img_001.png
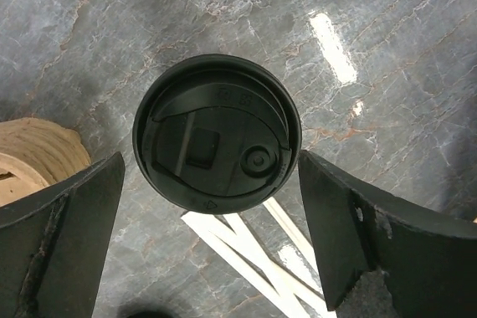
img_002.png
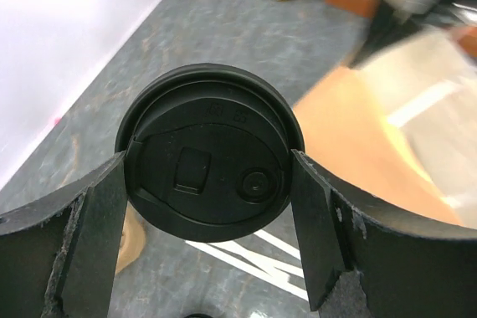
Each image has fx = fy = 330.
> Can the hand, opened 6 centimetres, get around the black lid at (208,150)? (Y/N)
N.
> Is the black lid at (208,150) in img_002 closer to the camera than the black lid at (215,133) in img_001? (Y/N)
Y.
